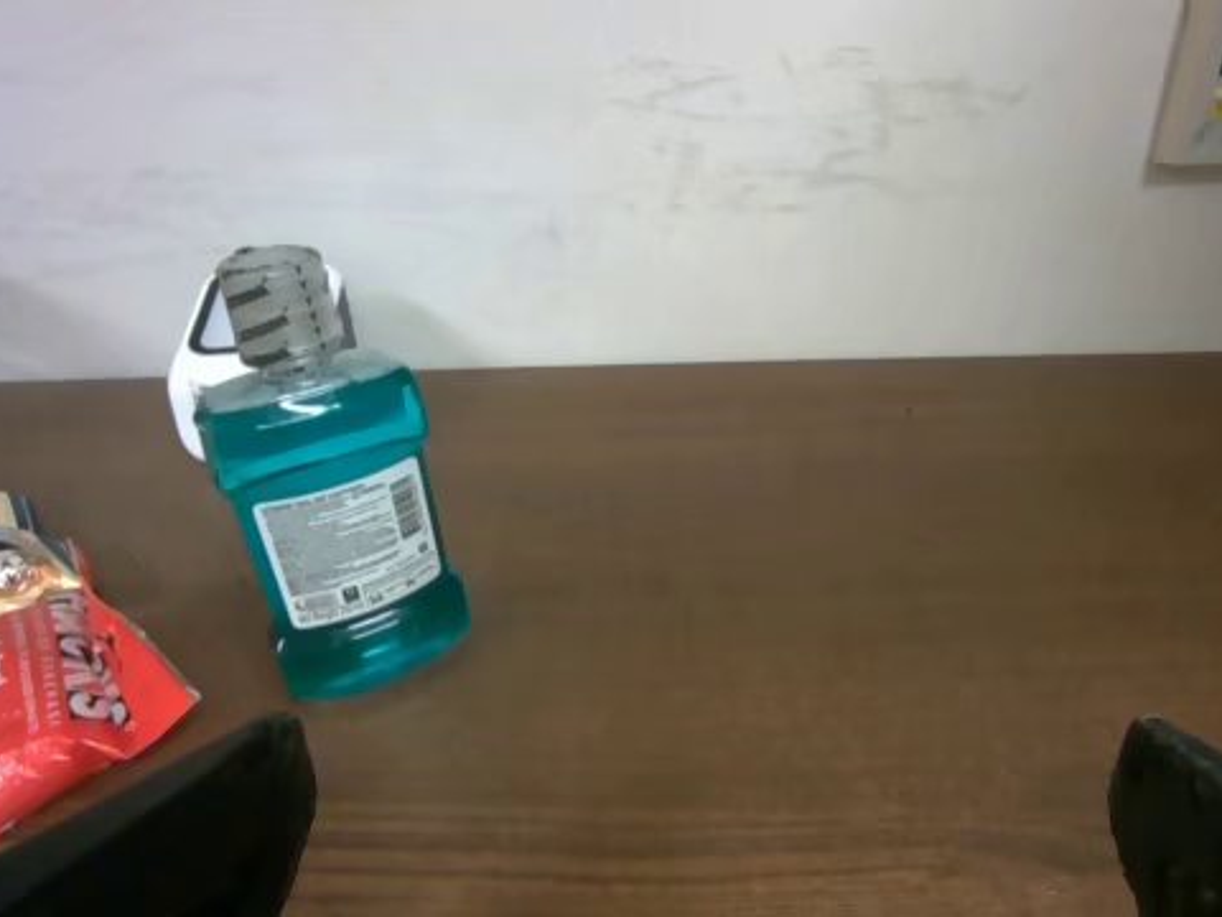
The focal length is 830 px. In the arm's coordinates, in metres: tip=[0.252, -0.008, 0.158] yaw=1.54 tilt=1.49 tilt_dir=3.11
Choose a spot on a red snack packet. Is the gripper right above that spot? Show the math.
Red snack packet: pixel (44, 691)
Going straight down, the gripper lands: below the image
Offset right in the image ≈ -0.243 m
Offset up in the image ≈ 0.149 m
Image right, in the arm's axes = (cos(yaw), sin(yaw)) = (cos(1.54), sin(1.54)) = (0.031, 1.000)
Image up, in the arm's axes = (-sin(yaw), cos(yaw)) = (-1.000, 0.031)
Move = offset right × image right + offset up × image up = -0.243 × (0.031, 1.000) + 0.149 × (-1.000, 0.031) = (-0.157, -0.238) m
Goal = tip + move = (0.252, -0.008) + (-0.157, -0.238) = (0.095, -0.246) m
Distance to move = √((-0.157)² + (-0.238)²) = 0.285 m
Lined up (within 0.02 m)? 0.285 ≥ 0.02, so no
